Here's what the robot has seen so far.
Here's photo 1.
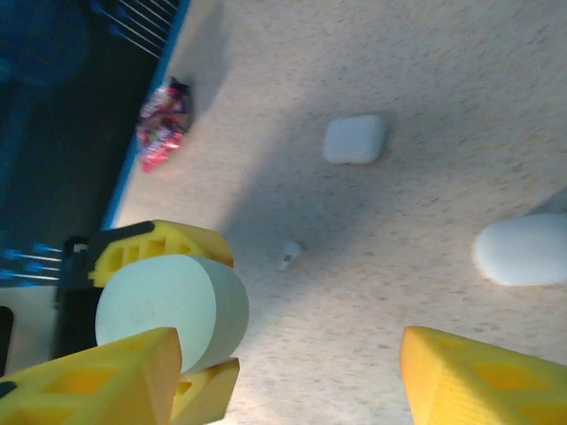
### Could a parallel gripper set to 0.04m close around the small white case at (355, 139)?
Nope

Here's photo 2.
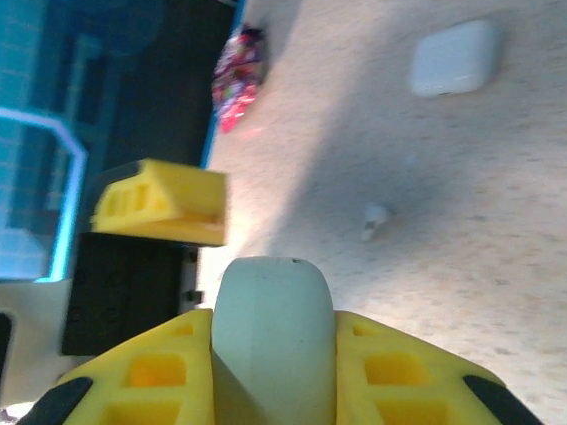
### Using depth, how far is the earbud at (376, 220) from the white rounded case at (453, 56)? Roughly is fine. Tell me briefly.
Just about 0.12m.

